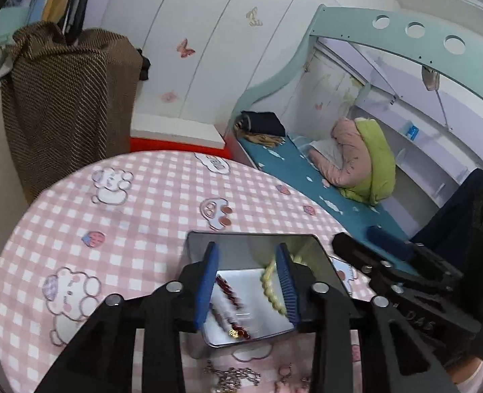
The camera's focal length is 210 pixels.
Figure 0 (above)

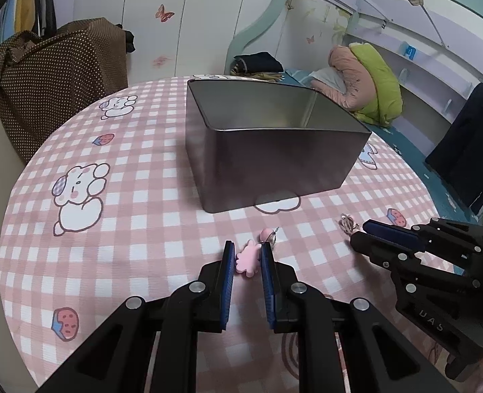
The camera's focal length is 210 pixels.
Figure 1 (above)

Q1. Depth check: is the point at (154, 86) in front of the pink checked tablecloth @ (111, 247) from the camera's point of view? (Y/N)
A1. N

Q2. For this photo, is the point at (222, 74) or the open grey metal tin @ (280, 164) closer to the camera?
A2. the open grey metal tin @ (280, 164)

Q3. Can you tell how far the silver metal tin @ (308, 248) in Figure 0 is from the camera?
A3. 22.3 cm

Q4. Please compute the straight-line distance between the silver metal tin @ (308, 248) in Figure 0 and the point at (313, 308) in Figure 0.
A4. 16.4 cm

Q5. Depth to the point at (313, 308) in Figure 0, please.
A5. 6.8 cm

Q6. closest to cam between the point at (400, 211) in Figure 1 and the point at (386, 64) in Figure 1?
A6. the point at (400, 211) in Figure 1

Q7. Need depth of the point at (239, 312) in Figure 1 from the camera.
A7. 10.4 cm

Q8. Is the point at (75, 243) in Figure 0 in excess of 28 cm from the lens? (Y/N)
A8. N

